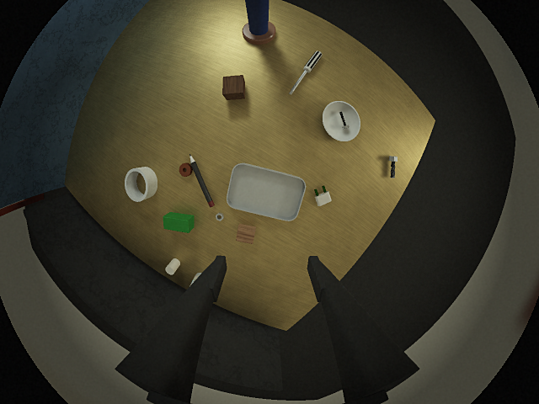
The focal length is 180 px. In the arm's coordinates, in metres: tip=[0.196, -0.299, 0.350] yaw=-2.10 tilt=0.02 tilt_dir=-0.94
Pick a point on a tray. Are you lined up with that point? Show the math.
Tray: pixel (265, 192)
Spot straight below the gripper: (266, 191)
Offset right in the image ≈ -0.001 m
Offset up in the image ≈ -0.003 m
Image right, in the arm's axes = (cos(yaw), sin(yaw)) = (cos(-2.10), sin(-2.10)) = (-0.505, -0.863)
Image up, in the arm's axes = (-sin(yaw), cos(yaw)) = (0.863, -0.505)
Move = offset right × image right + offset up × image up = -0.001 × (-0.505, -0.863) + (-0.003) × (0.863, -0.505) = (-0.002, 0.002) m
Target = tip + move = (0.196, -0.299) + (-0.002, 0.002) = (0.194, -0.297) m
Length of the move = √((-0.002)² + 0.002²) = 0.003 m
Lined up (within 0.02 m)? 0.003 < 0.02, so yes
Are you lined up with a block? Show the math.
Block: pixel (245, 233)
Spot straight below the gripper: (266, 191)
Offset right in the image ≈ -0.052 m
Offset up in the image ≈ -0.102 m
Image right, in the arm's axes = (cos(yaw), sin(yaw)) = (cos(-2.10), sin(-2.10)) = (-0.505, -0.863)
Image up, in the arm's axes = (-sin(yaw), cos(yaw)) = (0.863, -0.505)
Move = offset right × image right + offset up × image up = -0.052 × (-0.505, -0.863) + (-0.102) × (0.863, -0.505) = (-0.062, 0.096) m
Target = tip + move = (0.196, -0.299) + (-0.062, 0.096) = (0.134, -0.203) m
Length of the move = √((-0.062)² + 0.096²) = 0.114 m
Lined up (within 0.02 m)? 0.114 ≥ 0.02, so no
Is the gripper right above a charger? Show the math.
Charger: pixel (322, 197)
Spot straight below the gripper: (266, 191)
Offset right in the image ≈ 0.143 m
Offset up in the image ≈ -0.013 m
Image right, in the arm's axes = (cos(yaw), sin(yaw)) = (cos(-2.10), sin(-2.10)) = (-0.505, -0.863)
Image up, in the arm's axes = (-sin(yaw), cos(yaw)) = (0.863, -0.505)
Move = offset right × image right + offset up × image up = 0.143 × (-0.505, -0.863) + (-0.013) × (0.863, -0.505) = (-0.083, -0.117) m
Target = tip + move = (0.196, -0.299) + (-0.083, -0.117) = (0.113, -0.416) m
Length of the move = √((-0.083)² + (-0.117)²) = 0.143 m
Lined up (within 0.02 m)? 0.143 ≥ 0.02, so no
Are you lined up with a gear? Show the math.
Gear: pixel (187, 167)
Spot straight below the gripper: (266, 191)
Offset right in the image ≈ -0.198 m
Offset up in the image ≈ 0.065 m
Image right, in the arm's axes = (cos(yaw), sin(yaw)) = (cos(-2.10), sin(-2.10)) = (-0.505, -0.863)
Image up, in the arm's axes = (-sin(yaw), cos(yaw)) = (0.863, -0.505)
Move = offset right × image right + offset up × image up = -0.198 × (-0.505, -0.863) + 0.065 × (0.863, -0.505) = (0.156, 0.138) m
Target = tip + move = (0.196, -0.299) + (0.156, 0.138) = (0.352, -0.161) m
Length of the move = √(0.156² + 0.138²) = 0.208 m
Lined up (within 0.02 m)? 0.208 ≥ 0.02, so no
